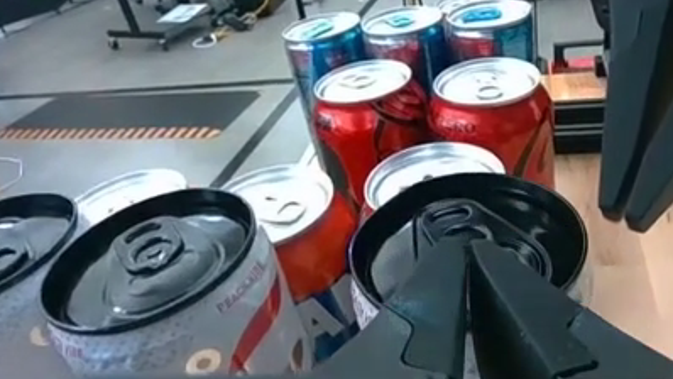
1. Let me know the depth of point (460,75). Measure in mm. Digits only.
279
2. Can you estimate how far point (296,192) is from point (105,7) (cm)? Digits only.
588.0
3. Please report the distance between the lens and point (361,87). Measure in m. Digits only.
0.294
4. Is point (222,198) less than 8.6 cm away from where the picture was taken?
nope
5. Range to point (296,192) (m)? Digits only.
0.223
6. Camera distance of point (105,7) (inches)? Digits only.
213.7
